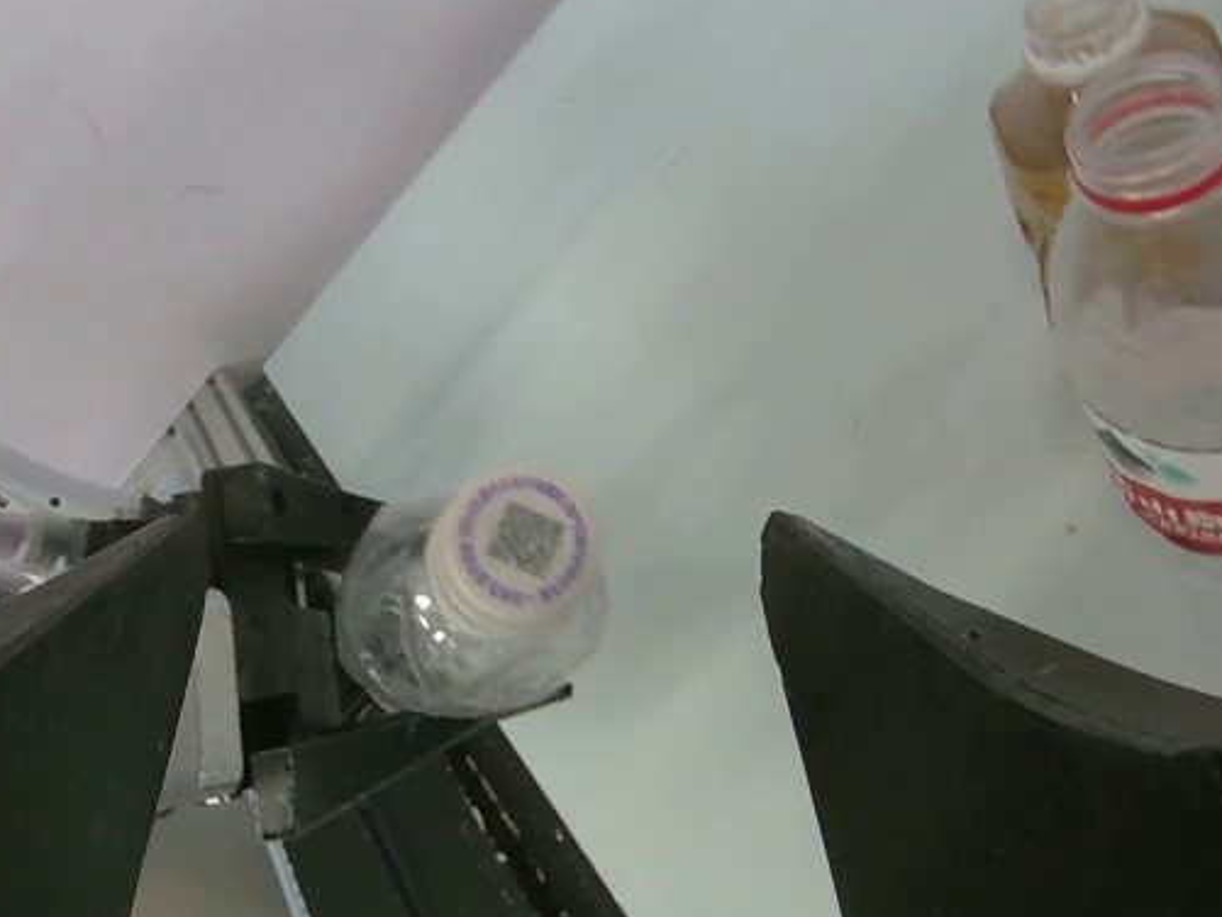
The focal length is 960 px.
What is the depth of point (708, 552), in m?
0.473
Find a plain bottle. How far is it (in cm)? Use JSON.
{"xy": [1089, 18], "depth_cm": 26.7}
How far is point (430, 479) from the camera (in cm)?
62.8
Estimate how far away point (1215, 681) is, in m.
0.324
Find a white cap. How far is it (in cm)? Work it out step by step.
Location: (513, 552)
Opposite edges: (430, 571), (597, 535)
Apparent size = √((597 - 430)² + (571 - 535)²) = 171 px
Actual size ≈ 3.5 cm
Distance from the camera = focal length × actual size / apparent size = 960 × 3.5 / 171 = 19.6 cm
